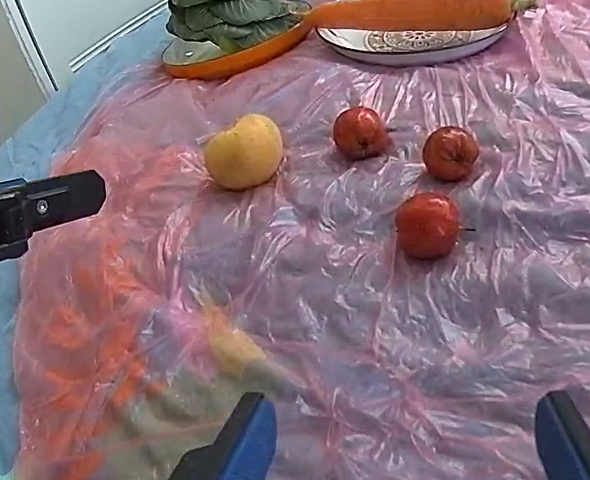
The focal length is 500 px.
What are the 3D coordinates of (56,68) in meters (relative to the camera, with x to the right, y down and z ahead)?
(-0.537, -0.369, 0.967)

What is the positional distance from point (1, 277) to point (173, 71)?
26.5cm

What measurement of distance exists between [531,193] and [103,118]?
1.283 feet

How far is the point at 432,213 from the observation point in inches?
9.40

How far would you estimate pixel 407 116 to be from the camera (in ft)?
1.092

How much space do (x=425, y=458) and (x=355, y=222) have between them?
0.449 ft

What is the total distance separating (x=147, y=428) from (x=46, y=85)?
970 mm

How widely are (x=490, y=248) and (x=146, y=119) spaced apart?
318mm

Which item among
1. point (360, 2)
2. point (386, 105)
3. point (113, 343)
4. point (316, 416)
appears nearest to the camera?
point (316, 416)

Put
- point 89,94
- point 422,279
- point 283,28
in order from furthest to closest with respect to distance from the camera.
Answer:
point 89,94
point 283,28
point 422,279

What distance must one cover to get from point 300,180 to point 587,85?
209 millimetres

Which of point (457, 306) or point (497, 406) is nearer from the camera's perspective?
point (497, 406)

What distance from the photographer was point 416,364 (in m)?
0.205

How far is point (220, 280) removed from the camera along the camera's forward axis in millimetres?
273

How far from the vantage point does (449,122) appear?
31.2 cm

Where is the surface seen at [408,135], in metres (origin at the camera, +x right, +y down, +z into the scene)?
(0.073, -0.069, 0.318)

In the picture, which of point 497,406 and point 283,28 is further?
point 283,28

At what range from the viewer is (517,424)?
0.560 ft

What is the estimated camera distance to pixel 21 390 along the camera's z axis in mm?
263

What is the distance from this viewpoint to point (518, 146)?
0.269 m

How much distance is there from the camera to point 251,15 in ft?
1.570

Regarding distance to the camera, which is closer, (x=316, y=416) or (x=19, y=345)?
(x=316, y=416)

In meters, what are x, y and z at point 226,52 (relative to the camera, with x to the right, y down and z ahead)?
(-0.079, -0.195, 0.500)
